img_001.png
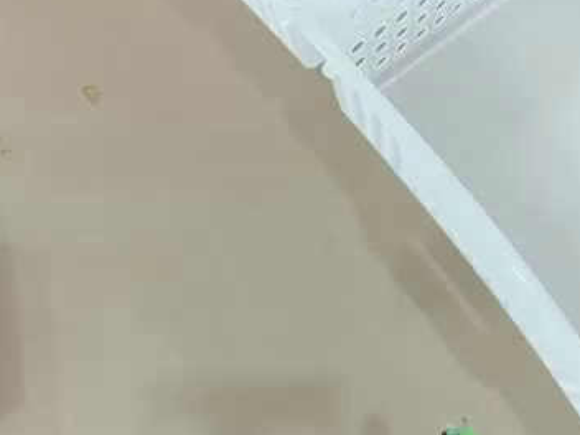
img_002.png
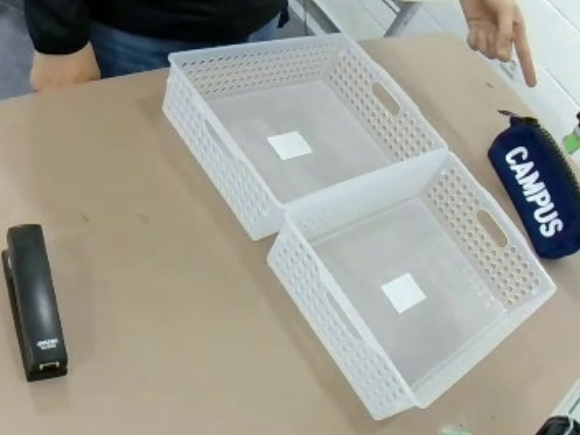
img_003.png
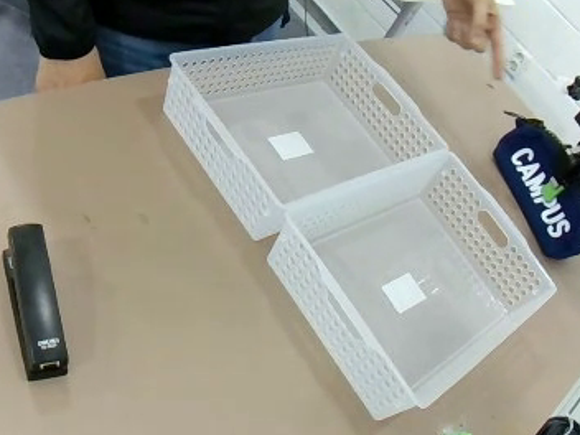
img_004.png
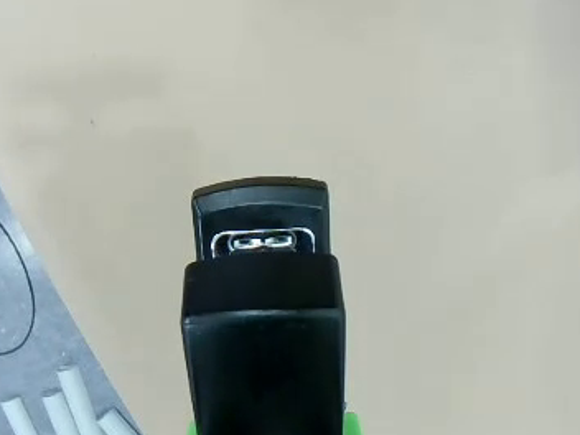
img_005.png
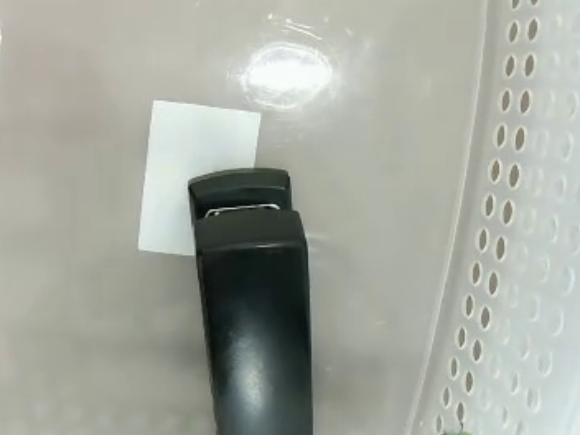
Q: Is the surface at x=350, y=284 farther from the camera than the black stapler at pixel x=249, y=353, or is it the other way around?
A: surface at x=350, y=284
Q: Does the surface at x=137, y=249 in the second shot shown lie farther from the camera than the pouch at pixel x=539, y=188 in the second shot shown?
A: no
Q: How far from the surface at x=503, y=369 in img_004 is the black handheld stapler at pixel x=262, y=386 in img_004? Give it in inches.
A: 13.4
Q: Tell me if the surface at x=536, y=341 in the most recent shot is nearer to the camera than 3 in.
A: no
